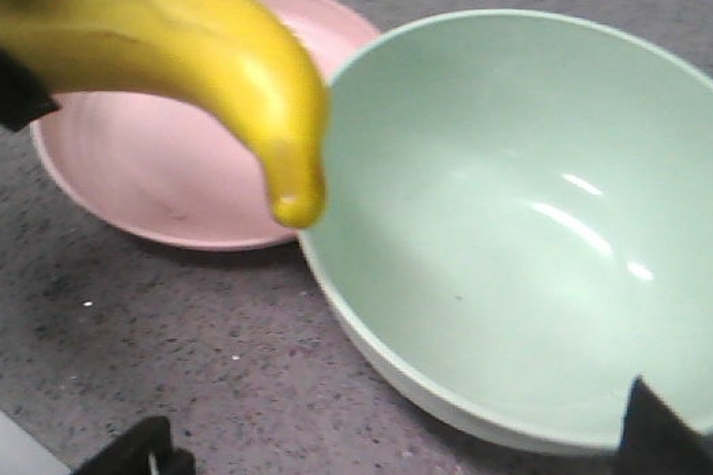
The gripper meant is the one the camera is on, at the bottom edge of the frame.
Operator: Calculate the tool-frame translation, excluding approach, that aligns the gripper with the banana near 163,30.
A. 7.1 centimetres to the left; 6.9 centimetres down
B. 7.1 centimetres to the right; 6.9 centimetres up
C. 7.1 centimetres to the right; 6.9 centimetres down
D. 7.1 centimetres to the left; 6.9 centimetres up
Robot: D
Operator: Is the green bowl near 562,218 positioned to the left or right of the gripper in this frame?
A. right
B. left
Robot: A
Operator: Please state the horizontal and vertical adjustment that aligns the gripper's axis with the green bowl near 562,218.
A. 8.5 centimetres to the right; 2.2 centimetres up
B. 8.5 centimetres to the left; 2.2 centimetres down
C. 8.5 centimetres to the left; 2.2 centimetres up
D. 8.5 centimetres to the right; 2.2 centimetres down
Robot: D
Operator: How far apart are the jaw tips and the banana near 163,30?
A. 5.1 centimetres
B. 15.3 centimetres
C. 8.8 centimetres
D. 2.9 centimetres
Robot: B
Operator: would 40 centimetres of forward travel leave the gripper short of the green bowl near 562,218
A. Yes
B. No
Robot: B
